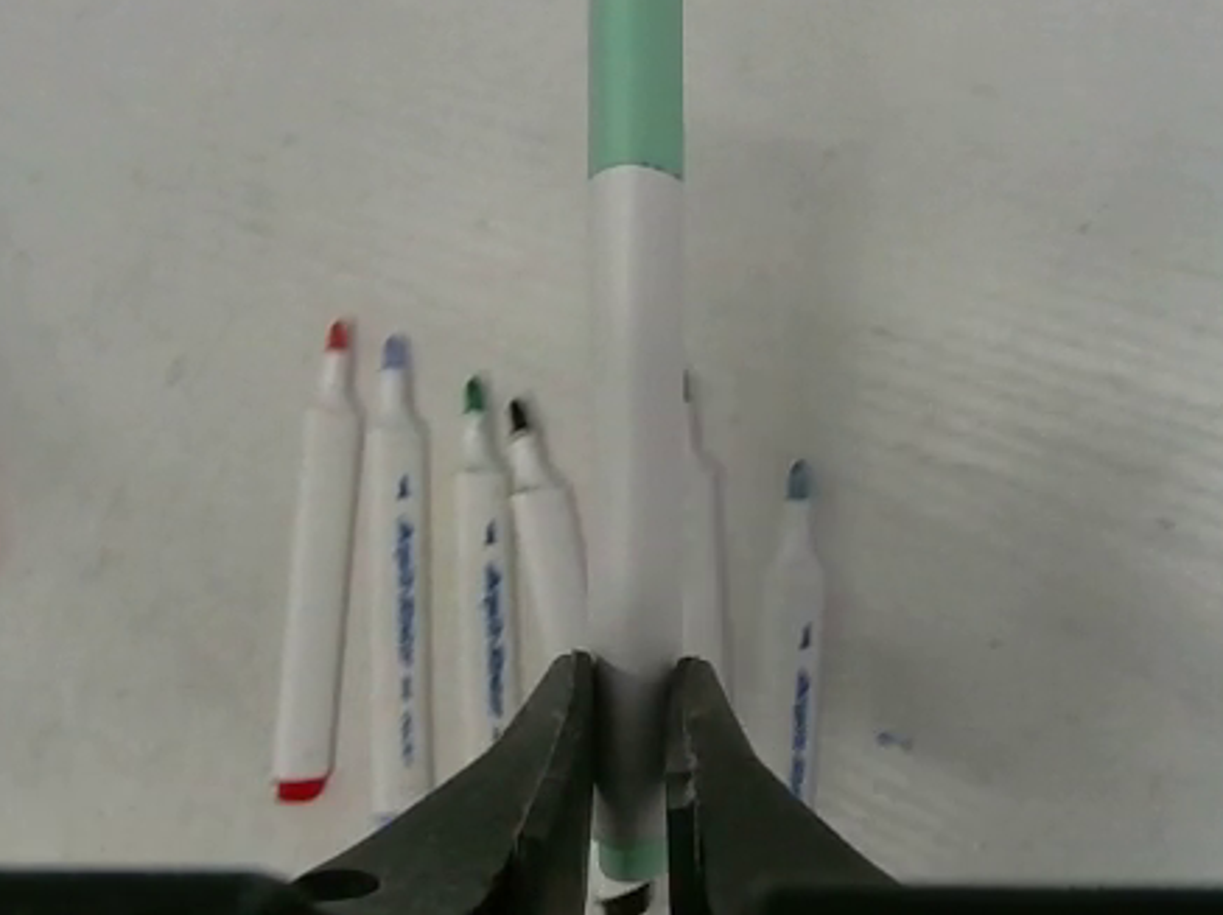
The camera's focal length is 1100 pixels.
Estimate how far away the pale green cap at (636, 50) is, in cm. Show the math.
Physical size ≈ 1.2 cm
Opposite edges: (591, 50), (681, 50)
Size in pixels = 681 - 591 = 90 px
Distance = focal length × physical size / size in pixels = 1100 × 1.2 / 90 = 14.7 cm
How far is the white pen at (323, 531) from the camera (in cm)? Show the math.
Physical size ≈ 11.2 cm
Opposite edges: (298, 802), (343, 323)
Size in pixels = √((343 - 298)² + (802 - 323)²) = 481 px
Distance = focal length × physical size / size in pixels = 1100 × 11.2 / 481 = 25.6 cm
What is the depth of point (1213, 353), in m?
0.19
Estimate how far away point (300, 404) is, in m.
0.26
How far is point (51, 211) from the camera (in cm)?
28.3
